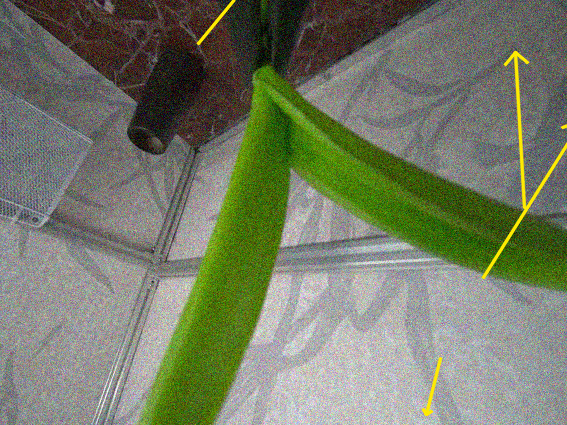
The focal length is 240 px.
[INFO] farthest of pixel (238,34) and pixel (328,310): pixel (328,310)
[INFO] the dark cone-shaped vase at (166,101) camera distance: 17.2 inches
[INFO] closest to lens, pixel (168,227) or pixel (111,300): pixel (111,300)
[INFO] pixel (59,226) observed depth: 18.5 inches
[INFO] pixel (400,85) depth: 16.9 inches
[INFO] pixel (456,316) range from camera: 10.2 inches
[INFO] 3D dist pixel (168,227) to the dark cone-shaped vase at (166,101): 14.1 inches
